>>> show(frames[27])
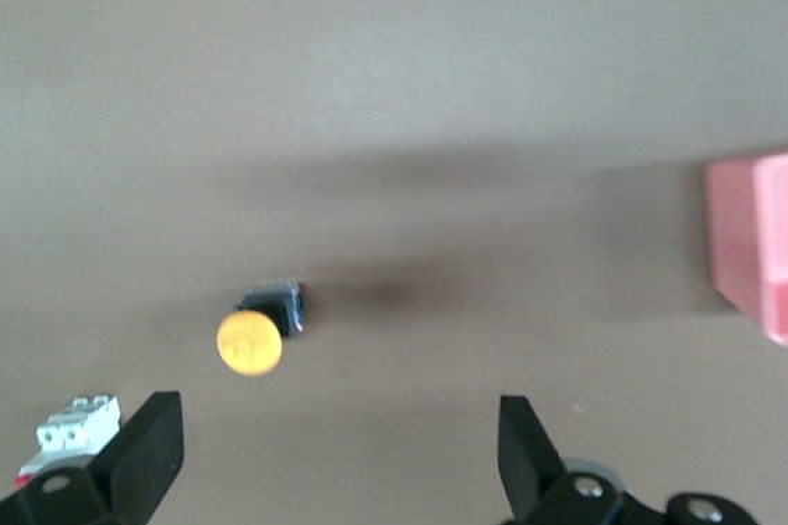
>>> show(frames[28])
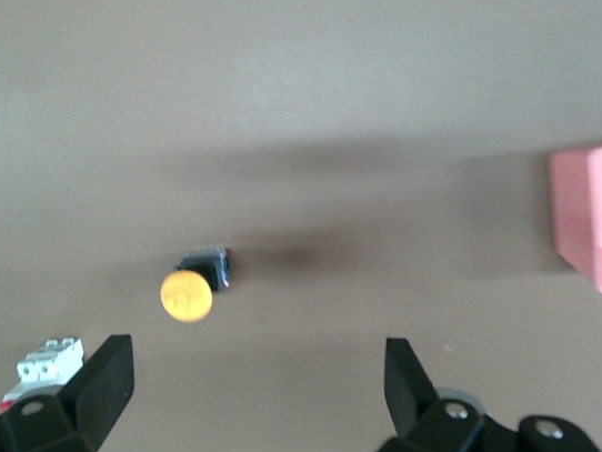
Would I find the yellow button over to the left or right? Left.
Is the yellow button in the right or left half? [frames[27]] Left.
